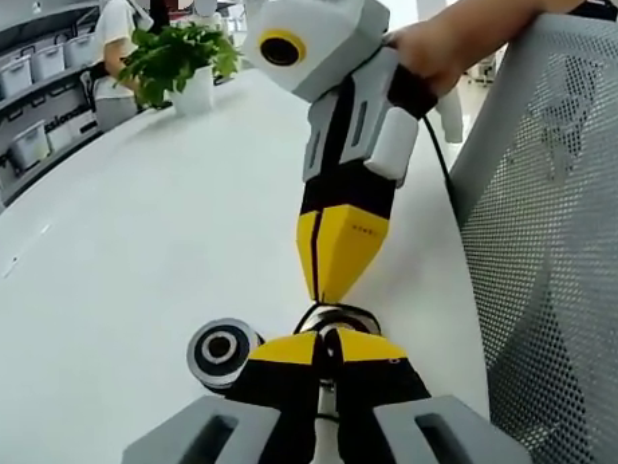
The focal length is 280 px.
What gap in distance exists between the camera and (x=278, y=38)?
127mm

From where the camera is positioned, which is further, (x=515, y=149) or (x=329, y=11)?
(x=515, y=149)

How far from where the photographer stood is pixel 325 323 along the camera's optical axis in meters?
0.14

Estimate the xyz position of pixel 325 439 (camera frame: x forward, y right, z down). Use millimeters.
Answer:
(107, 4, 97)

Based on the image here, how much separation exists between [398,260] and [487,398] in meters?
0.11

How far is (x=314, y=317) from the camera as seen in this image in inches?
5.70

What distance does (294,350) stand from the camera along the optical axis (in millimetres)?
96

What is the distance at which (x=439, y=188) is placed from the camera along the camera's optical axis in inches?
9.61

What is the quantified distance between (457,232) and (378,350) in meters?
0.14

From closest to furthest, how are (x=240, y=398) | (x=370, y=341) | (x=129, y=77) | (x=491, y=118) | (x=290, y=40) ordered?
(x=240, y=398) < (x=370, y=341) < (x=290, y=40) < (x=491, y=118) < (x=129, y=77)

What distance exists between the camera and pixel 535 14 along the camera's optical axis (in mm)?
125

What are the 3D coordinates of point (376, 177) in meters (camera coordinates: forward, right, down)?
(0.128, 0.031, -0.025)

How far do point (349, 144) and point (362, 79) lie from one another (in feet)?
0.13

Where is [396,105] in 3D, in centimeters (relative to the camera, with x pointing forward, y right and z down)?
(12.5, 4.2, -6.2)

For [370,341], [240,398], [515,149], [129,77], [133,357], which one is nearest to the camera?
[240,398]

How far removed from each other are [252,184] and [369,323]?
218 millimetres

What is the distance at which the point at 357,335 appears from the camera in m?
0.11

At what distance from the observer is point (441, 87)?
0.18m

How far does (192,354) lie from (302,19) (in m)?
0.18

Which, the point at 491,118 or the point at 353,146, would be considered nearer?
the point at 353,146

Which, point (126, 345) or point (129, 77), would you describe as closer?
point (126, 345)

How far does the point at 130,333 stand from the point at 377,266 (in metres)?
0.18

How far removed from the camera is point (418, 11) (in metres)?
3.75
